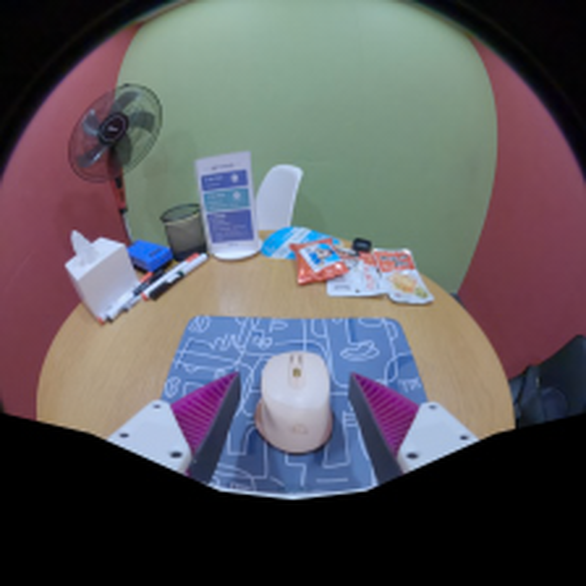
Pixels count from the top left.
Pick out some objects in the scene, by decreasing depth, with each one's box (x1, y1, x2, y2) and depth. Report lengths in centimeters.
- white chair: [256, 165, 303, 230]; 83.0 cm
- blue packet: [262, 228, 330, 259]; 46.7 cm
- marker pen: [141, 254, 207, 301]; 40.3 cm
- black mesh pen holder: [160, 204, 207, 262]; 40.1 cm
- orange snack packet: [290, 238, 348, 285]; 38.7 cm
- blue whiteboard eraser: [128, 241, 173, 272]; 37.7 cm
- white sign stand: [196, 152, 262, 259]; 35.7 cm
- blue patterned mat: [162, 317, 426, 497]; 26.5 cm
- white computer mouse: [254, 351, 332, 453]; 17.3 cm

